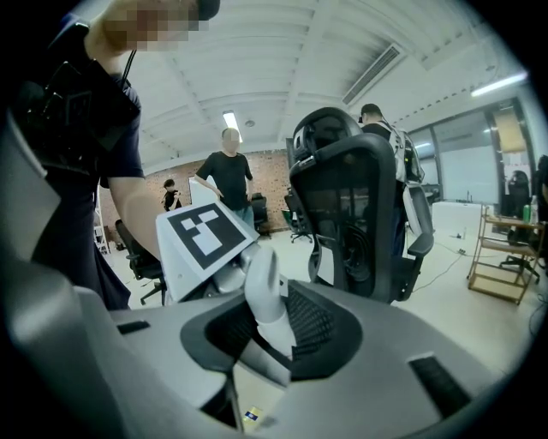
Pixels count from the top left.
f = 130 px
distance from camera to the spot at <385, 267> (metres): 0.346
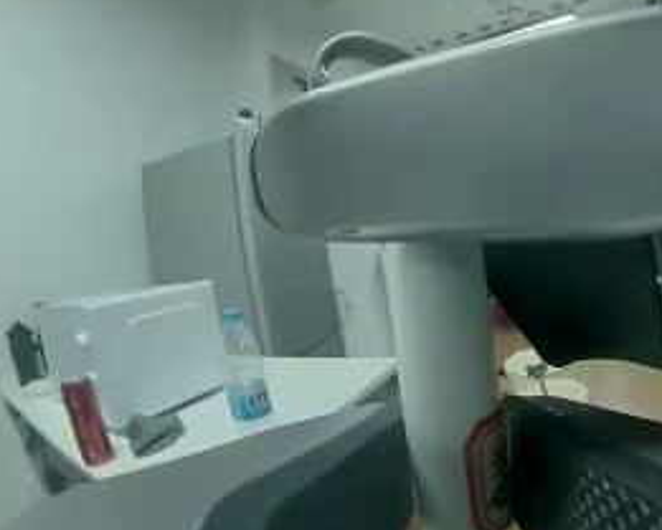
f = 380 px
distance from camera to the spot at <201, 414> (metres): 0.814
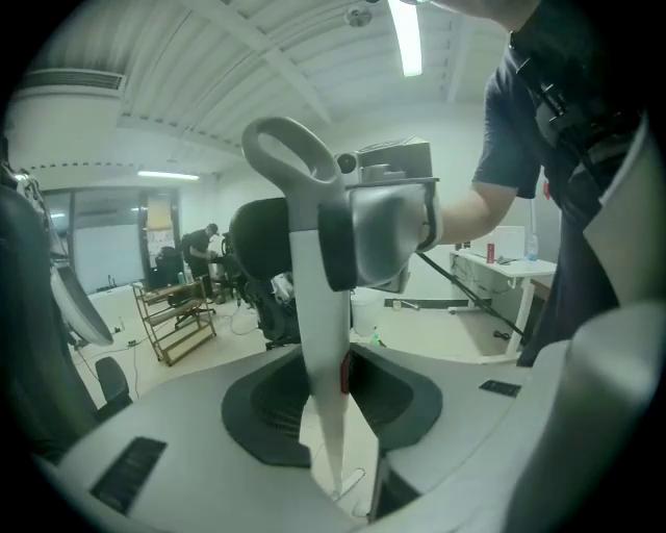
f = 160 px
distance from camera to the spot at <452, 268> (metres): 1.632
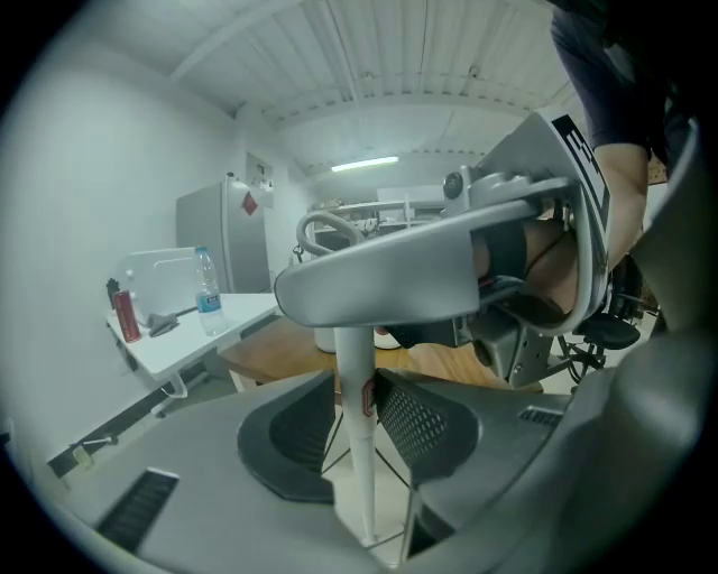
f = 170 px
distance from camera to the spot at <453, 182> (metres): 0.112
